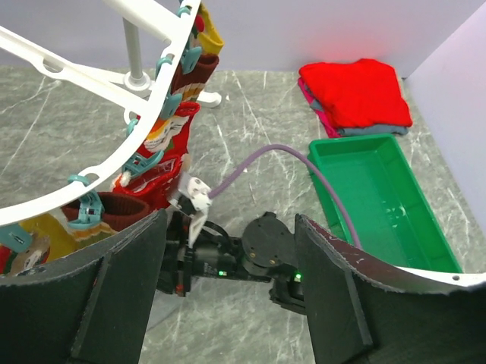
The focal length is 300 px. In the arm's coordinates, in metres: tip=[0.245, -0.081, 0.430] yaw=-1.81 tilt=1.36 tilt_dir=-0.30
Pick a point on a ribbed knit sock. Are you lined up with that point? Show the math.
Ribbed knit sock: at (124, 210)
Going straight down, the gripper lands at: (181, 288)
Error right in the image ≈ -0.067 m
Error up in the image ≈ 0.041 m
Image right, in the arm's axes = (cos(yaw), sin(yaw)) = (cos(-1.81), sin(-1.81)) = (-0.237, -0.972)
Image up, in the arm's axes = (-sin(yaw), cos(yaw)) = (0.972, -0.237)
Move = error right · image right + error up · image up = -0.067 · (-0.237, -0.972) + 0.041 · (0.972, -0.237) = (0.056, 0.055) m
Goal = tip + move = (0.245, -0.081) + (0.056, 0.055) = (0.301, -0.026) m
Distance to move = √(0.056² + 0.055²) = 0.078 m
Lined up (within 0.02 m)? 0.078 ≥ 0.02, so no
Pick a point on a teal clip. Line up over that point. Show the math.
Teal clip: at (92, 208)
Going straight down, the gripper lands at: (181, 288)
Error right in the image ≈ -0.087 m
Error up in the image ≈ 0.032 m
Image right, in the arm's axes = (cos(yaw), sin(yaw)) = (cos(-1.81), sin(-1.81)) = (-0.237, -0.972)
Image up, in the arm's axes = (-sin(yaw), cos(yaw)) = (0.972, -0.237)
Move = error right · image right + error up · image up = -0.087 · (-0.237, -0.972) + 0.032 · (0.972, -0.237) = (0.052, 0.077) m
Goal = tip + move = (0.245, -0.081) + (0.052, 0.077) = (0.297, -0.004) m
Distance to move = √(0.052² + 0.077²) = 0.093 m
Lined up before moving (within 0.02 m)? 0.093 ≥ 0.02, so no
